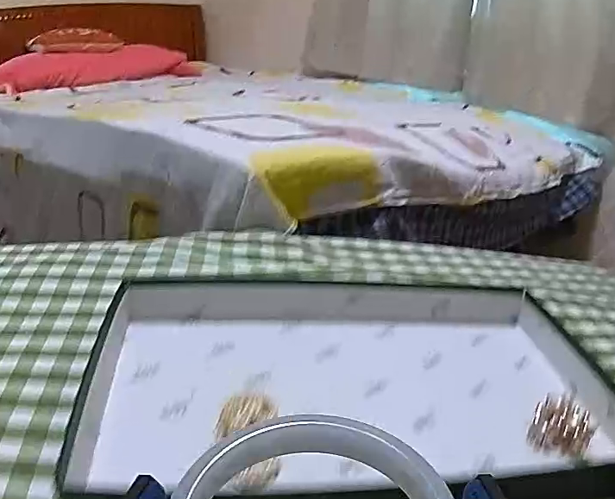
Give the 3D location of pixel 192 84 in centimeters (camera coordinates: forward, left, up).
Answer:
(187.1, 41.6, 62.2)

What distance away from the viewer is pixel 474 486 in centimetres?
10.2

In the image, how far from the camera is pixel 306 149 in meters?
0.723

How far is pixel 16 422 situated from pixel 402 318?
295mm

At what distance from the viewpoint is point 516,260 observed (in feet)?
2.162

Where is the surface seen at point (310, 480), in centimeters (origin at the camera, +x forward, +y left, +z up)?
(25.0, -0.1, -11.6)

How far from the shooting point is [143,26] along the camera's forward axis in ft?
8.448

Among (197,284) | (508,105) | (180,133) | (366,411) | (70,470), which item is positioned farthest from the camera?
(508,105)

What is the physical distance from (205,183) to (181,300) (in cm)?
31.1

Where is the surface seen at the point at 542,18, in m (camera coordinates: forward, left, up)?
(1.560, -0.770, 0.817)

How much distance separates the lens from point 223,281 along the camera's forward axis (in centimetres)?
39.4

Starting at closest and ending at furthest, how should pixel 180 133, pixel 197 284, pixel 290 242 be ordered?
1. pixel 197 284
2. pixel 290 242
3. pixel 180 133

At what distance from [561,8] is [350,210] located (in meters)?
1.332

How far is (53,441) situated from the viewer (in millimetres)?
262

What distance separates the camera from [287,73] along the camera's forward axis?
249.4cm

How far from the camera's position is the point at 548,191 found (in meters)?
1.343

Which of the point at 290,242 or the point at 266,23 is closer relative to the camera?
the point at 290,242

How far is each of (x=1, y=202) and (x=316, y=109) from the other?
874 mm

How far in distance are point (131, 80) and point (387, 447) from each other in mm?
2152

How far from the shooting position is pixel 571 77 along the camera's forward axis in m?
1.533

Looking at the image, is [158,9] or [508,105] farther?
[158,9]

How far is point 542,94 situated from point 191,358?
5.459ft
